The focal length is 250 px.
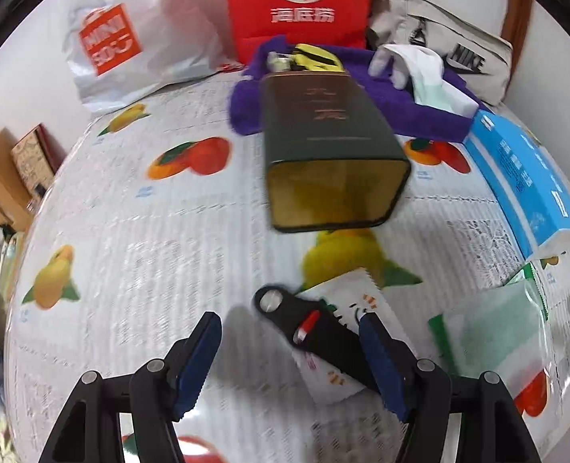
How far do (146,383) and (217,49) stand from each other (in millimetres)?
437

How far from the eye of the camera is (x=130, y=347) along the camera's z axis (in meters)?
0.119

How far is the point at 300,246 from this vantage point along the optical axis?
156mm

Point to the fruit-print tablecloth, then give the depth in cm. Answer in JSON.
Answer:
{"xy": [153, 274], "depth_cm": 14.7}

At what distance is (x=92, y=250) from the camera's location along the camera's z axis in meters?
0.158

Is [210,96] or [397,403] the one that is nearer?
[397,403]

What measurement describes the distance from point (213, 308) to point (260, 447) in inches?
3.30

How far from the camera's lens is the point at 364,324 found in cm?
10.5

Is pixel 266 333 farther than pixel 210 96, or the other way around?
pixel 210 96

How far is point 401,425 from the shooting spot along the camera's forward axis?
0.091 meters

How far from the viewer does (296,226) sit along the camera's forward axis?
0.519 ft

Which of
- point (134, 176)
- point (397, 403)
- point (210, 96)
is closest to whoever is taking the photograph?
point (397, 403)

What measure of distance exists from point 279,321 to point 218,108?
0.248 m

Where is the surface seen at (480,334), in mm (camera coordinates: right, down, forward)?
(128, 63, 112)

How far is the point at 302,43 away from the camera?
0.323 m

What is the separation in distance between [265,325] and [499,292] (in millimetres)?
168

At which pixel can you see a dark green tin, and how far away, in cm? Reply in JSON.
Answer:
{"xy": [331, 147], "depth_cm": 11.4}

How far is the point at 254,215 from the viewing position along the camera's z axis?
17.0 centimetres

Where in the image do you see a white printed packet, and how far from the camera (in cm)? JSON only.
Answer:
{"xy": [350, 292], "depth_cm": 13.5}

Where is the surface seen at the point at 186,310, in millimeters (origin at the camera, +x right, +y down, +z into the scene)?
(-59, 46, 133)
